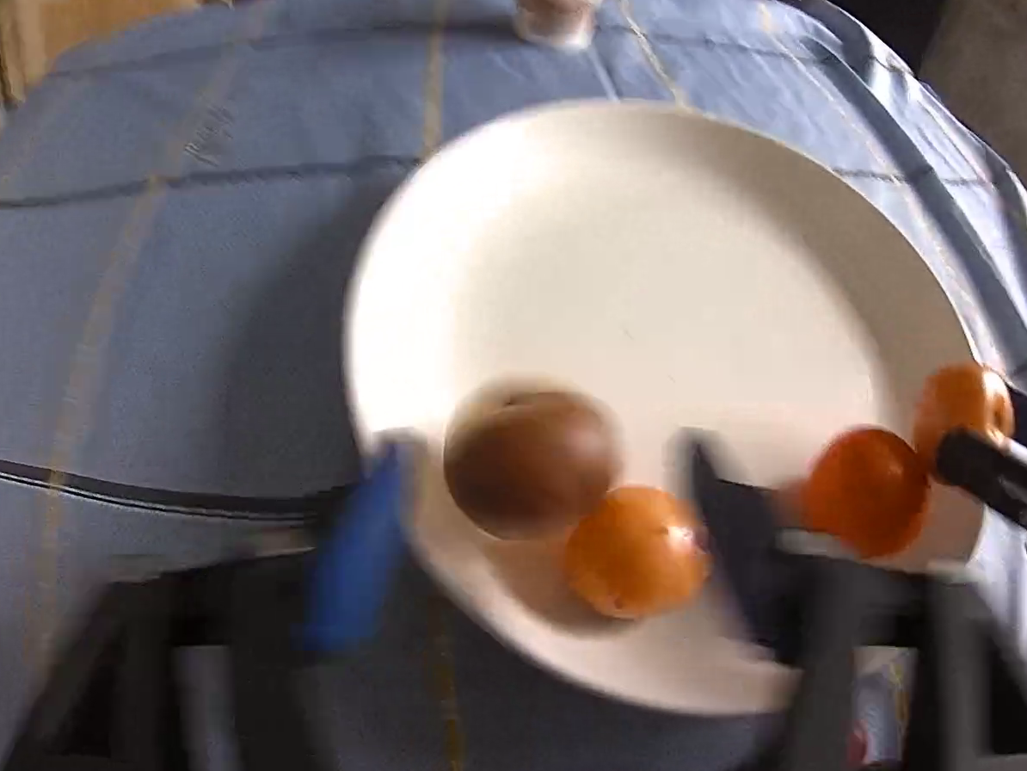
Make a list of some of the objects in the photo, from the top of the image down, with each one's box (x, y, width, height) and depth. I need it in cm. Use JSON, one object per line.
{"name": "white plate", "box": [345, 102, 626, 612], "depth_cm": 22.5}
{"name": "brown round fruit", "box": [444, 390, 177, 148], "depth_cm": 11.0}

